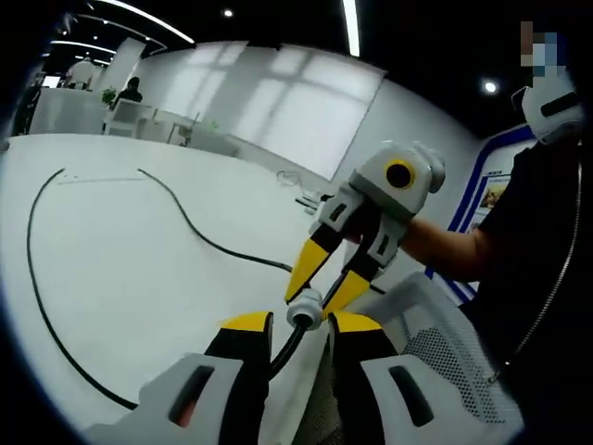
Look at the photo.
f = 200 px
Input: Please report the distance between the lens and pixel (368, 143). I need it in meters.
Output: 2.186 m.
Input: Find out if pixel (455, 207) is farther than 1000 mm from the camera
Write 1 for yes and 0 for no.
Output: 1
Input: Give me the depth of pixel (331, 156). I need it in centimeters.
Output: 235.6 cm.
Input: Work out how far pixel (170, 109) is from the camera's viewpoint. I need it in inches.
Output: 114.3 in.
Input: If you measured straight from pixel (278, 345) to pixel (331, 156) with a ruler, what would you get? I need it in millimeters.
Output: 2415 mm.
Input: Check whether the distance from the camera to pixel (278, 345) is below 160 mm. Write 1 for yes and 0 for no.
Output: 0
